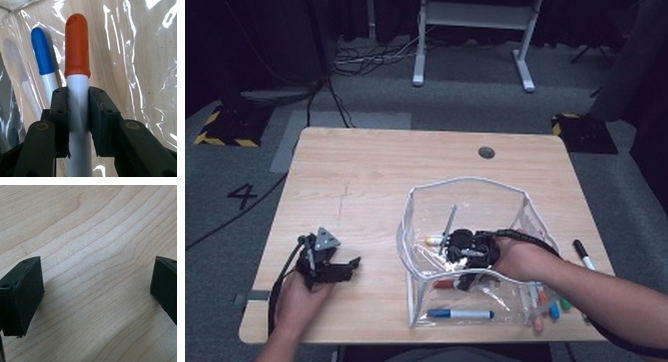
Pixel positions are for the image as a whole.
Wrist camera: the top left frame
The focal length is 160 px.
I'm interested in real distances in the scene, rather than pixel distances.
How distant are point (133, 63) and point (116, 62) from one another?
0.02 meters

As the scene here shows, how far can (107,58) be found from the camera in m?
0.17

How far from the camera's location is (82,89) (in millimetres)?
105

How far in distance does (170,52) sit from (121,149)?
4.85 inches

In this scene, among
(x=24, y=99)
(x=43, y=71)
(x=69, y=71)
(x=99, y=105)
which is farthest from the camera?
(x=24, y=99)

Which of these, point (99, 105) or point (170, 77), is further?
point (170, 77)

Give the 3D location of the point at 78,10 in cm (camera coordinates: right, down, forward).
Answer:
(-1.0, -7.6, 15.5)

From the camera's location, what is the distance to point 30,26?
0.526 feet

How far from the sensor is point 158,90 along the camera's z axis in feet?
0.56

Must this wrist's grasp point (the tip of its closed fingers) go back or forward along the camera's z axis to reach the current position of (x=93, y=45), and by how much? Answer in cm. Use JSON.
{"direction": "forward", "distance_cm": 5.0}

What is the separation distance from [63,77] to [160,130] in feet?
0.38

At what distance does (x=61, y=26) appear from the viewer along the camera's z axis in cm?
15.9

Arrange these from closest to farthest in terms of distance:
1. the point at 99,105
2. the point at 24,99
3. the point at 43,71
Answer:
the point at 99,105
the point at 43,71
the point at 24,99

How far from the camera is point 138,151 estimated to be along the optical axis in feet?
0.20

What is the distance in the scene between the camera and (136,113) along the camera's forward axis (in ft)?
0.58

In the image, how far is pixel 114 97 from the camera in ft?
0.57

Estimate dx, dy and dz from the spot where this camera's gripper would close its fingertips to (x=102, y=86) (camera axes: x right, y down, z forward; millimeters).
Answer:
(22, -11, 60)

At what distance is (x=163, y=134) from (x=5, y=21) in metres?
0.21

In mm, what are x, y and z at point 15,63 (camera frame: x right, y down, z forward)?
(-82, -28, 171)

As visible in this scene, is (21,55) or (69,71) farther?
(21,55)

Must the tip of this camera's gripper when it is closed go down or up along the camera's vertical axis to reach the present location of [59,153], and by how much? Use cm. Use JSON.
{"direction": "down", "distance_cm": 2.3}

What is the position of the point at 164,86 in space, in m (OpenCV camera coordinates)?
(0.073, -0.002, 0.169)

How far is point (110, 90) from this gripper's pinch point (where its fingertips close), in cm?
6.8

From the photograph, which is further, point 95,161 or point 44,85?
point 95,161

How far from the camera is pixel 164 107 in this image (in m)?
0.17

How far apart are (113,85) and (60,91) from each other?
0.263 ft

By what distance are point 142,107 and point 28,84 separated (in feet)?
0.41
